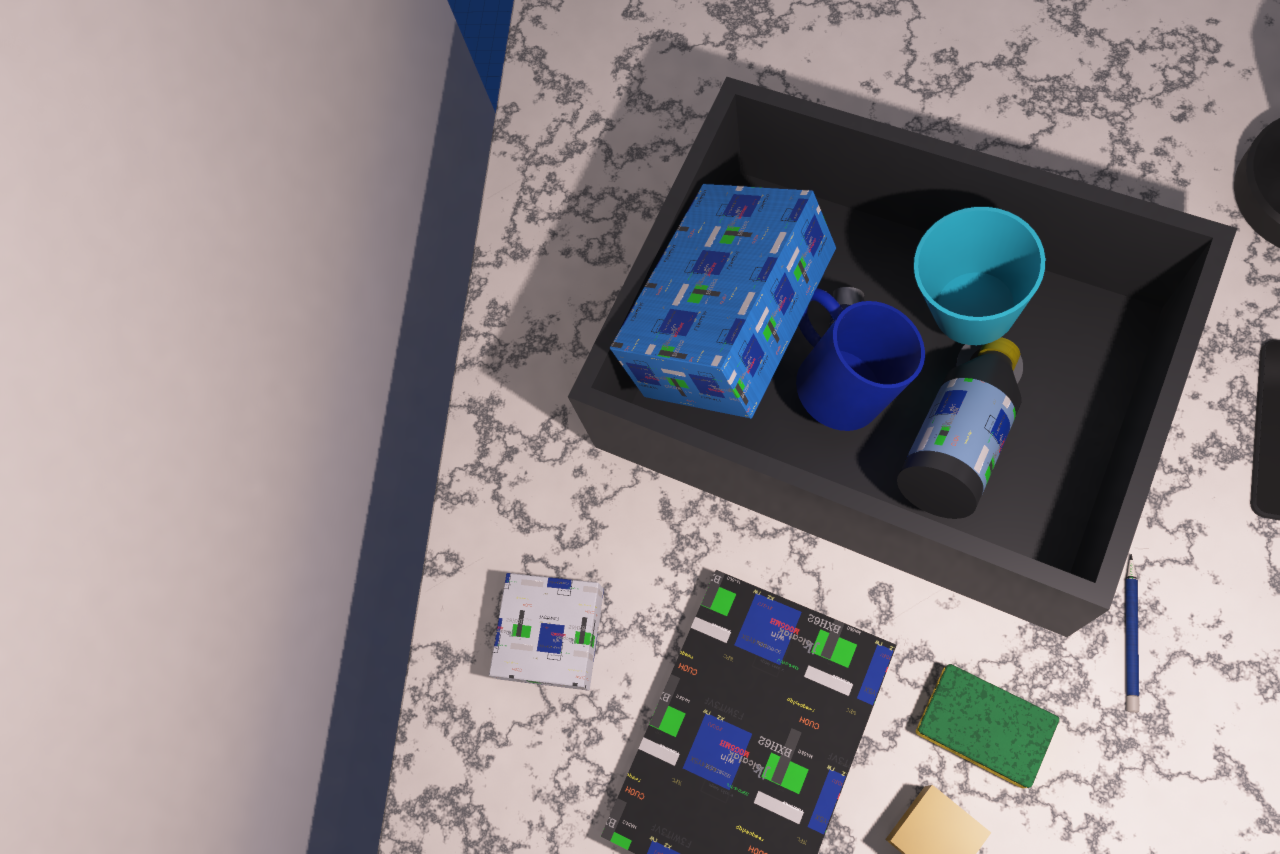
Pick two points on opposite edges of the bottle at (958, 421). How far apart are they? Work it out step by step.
Actual size ≈ 5.8 cm
Edge pixels: (930, 409), (1004, 442)
Apparent size = sqrt((1004 - 930)^2 + (442 - 409)^2) = 81 px
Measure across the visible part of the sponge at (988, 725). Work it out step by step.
Actual size ≈ 5.6 cm
Edge pixels: (971, 761), (1005, 691)
Apparent size = sqrt((1005 - 971)^2 + (761 - 691)^2) = 78 px
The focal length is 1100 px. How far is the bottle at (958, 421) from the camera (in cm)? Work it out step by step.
Depth = focal length * actual size / apparent size = 1100 * 5.8 / 81 = 78.8 cm
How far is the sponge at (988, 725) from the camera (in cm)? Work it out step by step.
Depth = focal length * actual size / apparent size = 1100 * 5.6 / 78 = 79.0 cm
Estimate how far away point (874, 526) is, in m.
0.778
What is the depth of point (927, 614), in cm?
84.7
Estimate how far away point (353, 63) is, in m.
0.977
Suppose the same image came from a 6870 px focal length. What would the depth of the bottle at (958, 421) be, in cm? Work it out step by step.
Depth = focal length * actual size / apparent size = 6870 * 5.8 / 81 = 491.9 cm
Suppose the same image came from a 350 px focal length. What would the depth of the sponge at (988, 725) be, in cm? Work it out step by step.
Depth = focal length * actual size / apparent size = 350 * 5.6 / 78 = 25.1 cm
